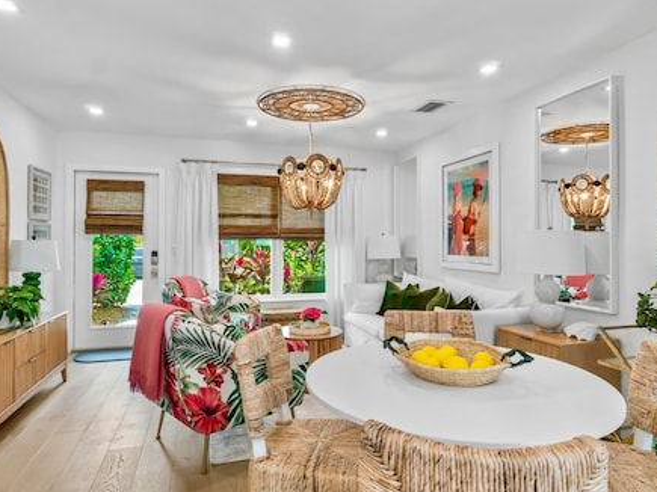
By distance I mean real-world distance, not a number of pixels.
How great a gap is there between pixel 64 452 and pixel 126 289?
113 inches

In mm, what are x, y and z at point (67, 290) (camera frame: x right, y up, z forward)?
(-2928, -495, 5310)

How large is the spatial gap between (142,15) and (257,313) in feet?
9.40

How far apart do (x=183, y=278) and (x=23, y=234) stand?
4.75 feet

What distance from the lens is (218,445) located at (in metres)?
3.01

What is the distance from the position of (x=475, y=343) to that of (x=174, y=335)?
1646mm

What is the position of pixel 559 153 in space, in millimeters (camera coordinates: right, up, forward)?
(1711, 691, 3486)

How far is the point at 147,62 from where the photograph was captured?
3268 millimetres

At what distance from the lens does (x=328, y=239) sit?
20.2 feet

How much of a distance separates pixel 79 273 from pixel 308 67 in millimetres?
3753

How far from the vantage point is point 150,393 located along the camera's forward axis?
284 cm

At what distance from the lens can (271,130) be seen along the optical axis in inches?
205

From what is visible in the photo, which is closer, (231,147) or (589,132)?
(589,132)

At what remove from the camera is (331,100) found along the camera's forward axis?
3.45 m

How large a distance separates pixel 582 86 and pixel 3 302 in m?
4.25

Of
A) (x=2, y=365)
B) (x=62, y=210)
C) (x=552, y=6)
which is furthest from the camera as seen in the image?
(x=62, y=210)

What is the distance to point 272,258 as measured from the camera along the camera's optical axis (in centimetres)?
616

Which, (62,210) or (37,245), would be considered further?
(62,210)

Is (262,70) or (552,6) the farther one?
(262,70)

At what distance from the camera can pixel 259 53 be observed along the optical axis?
10.1 ft

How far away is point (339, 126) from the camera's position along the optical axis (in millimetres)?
5040

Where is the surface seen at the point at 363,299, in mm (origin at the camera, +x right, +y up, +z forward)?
(381, -589, 5242)

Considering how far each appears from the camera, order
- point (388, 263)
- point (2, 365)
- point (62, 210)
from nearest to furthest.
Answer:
1. point (2, 365)
2. point (62, 210)
3. point (388, 263)
